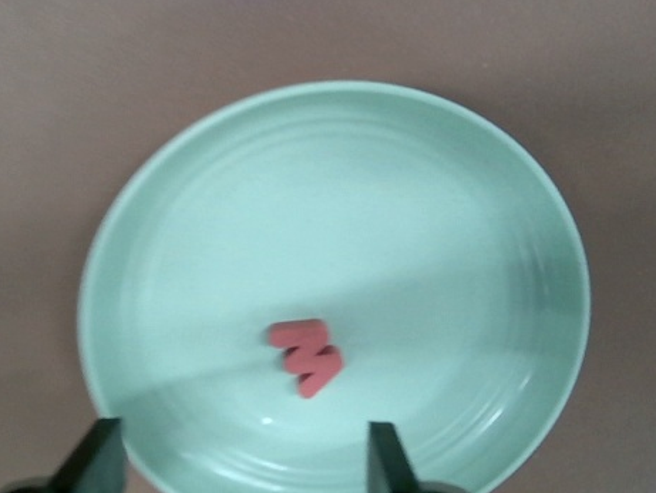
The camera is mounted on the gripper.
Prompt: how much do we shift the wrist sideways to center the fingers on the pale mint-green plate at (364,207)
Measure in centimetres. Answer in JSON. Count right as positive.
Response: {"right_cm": 4.3}

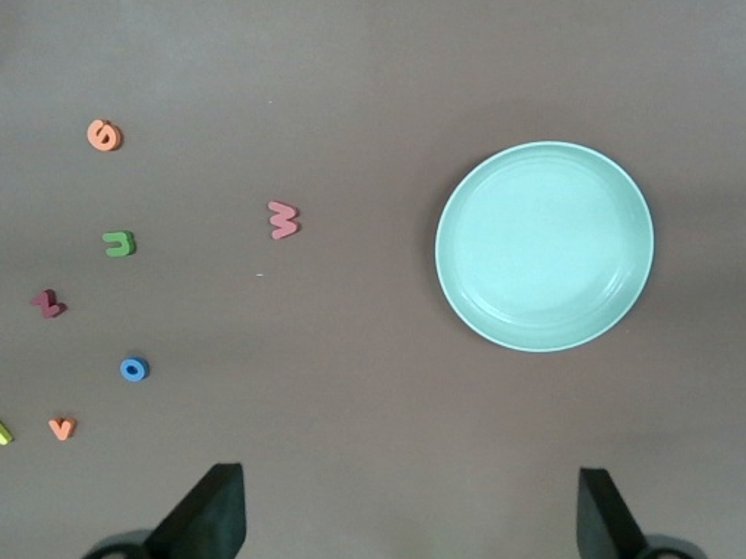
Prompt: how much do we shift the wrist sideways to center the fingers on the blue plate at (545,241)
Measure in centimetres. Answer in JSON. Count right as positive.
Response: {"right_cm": 10.1}

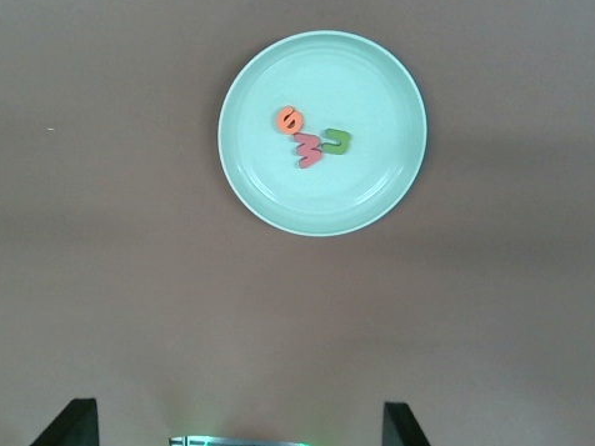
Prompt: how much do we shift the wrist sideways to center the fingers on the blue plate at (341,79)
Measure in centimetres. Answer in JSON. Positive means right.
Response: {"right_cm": 7.5}

